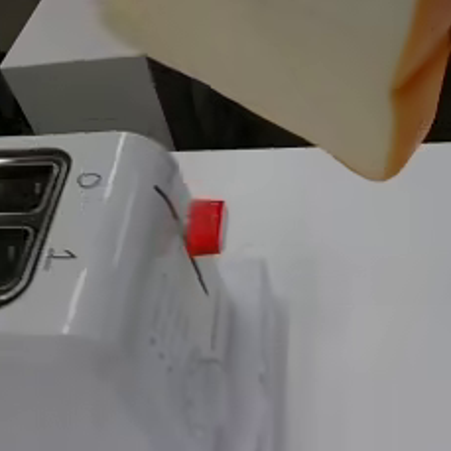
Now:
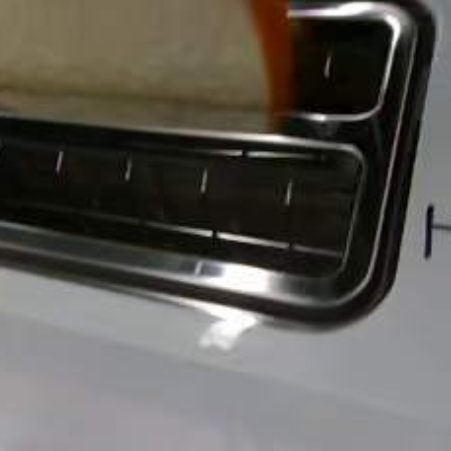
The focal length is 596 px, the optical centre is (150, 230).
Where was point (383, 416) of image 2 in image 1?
[17, 342]
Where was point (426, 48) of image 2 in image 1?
[68, 175]
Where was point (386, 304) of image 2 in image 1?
[24, 294]
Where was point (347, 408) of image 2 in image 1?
[4, 342]
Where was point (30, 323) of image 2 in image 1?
out of view
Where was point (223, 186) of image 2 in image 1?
out of view
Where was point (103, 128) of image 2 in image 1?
out of view
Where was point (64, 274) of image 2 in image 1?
out of view
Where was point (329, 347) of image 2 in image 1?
out of view
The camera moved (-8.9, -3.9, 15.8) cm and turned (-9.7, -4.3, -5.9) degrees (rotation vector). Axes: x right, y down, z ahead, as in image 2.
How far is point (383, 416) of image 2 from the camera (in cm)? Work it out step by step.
Match in image 1: (17, 342)
Lens distortion: small
With the camera's turn undone = (17, 342) rotated by (9.7, 4.3, 5.9) degrees = (60, 228)
Disparity in x = 60 - 383 = -323 px
Pixels from centre = 60 - 150 = -90 px
Depth = (focal length * move right - pixels from centre * move ahead) / disparity = (596 * (-8.9) - (-90) * 15.8) / (-323) = (-5304.4 - (-1422)) / (-323) = -3882.4 / (-323) = 12.0 cm
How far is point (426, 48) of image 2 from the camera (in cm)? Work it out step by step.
Match in image 1: (68, 175)
Lens distortion: small
With the camera's turn undone = (68, 175) rotated by (9.7, 4.3, 5.9) degrees = (123, 65)
Disparity in x = 123 - 426 = -303 px
Pixels from centre = 123 - 150 = -27 px
Depth = (focal length * move right - pixels from centre * move ahead) / disparity = (596 * (-8.9) - (-27) * 15.8) / (-303) = (-5304.4 - (-426.6)) / (-303) = -4877.8 / (-303) = 16.1 cm
